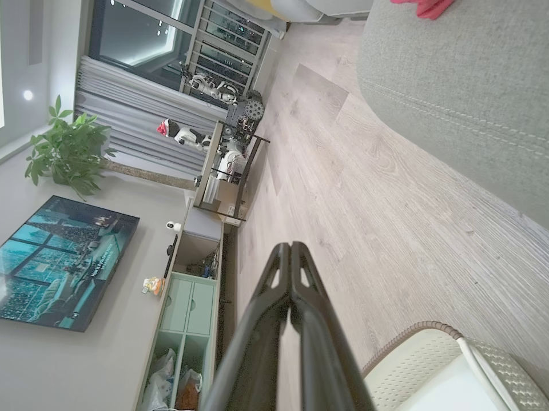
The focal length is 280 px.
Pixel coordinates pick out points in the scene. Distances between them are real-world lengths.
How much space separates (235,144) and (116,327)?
238.5 centimetres

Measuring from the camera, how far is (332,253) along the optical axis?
3.272 ft

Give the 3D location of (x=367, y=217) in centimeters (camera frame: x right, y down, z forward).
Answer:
(28.9, 3.8, 87.2)

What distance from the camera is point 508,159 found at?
249 mm

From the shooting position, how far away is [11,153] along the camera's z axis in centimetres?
301.5

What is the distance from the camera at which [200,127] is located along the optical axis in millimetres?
3712

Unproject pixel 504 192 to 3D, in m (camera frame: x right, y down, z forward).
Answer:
(0.235, -0.014, 0.277)

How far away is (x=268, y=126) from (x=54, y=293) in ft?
6.85

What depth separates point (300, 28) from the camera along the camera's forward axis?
2.53 meters

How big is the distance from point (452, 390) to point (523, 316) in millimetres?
160

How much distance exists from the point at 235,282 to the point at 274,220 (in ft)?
2.61

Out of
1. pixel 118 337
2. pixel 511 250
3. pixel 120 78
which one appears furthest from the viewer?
pixel 120 78

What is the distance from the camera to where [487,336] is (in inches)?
17.91

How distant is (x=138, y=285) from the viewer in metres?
2.21

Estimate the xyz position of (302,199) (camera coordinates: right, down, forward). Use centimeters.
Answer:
(14.1, -2.7, 141.7)

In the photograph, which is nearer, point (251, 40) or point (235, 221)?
point (235, 221)

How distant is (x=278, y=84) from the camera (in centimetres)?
283.9

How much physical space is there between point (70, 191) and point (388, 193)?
307.0cm

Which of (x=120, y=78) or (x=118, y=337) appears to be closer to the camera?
(x=118, y=337)

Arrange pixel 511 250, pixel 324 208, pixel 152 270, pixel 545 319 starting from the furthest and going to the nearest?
pixel 152 270
pixel 324 208
pixel 511 250
pixel 545 319

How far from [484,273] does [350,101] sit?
905mm

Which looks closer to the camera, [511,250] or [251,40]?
[511,250]

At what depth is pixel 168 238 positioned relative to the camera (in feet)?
8.81
